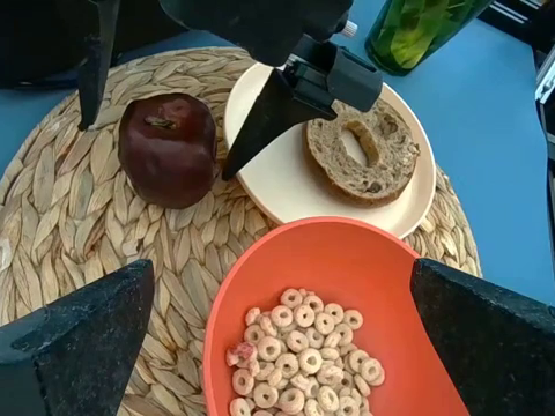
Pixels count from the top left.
Which has the lower depth value, point (434, 331) or point (451, 180)? Reply in plain English.
Out of point (434, 331) and point (451, 180), closest to the camera is point (434, 331).

Which would the camera see as farther away: point (369, 132) or point (365, 273)? Reply in plain English.
Measured from the camera, the farther of point (369, 132) and point (365, 273) is point (369, 132).

I'd like the distance from the camera to point (276, 246). Reply in plain English.
Point (276, 246) has a depth from the camera of 20.8 cm.

point (103, 158) further from lens than point (412, 259)
Yes or no?
yes

Using depth, how far is point (412, 259) from point (434, 331)? Reply in plain English.
The real-world distance between point (412, 259) and point (434, 331) is approximately 12.2 cm.

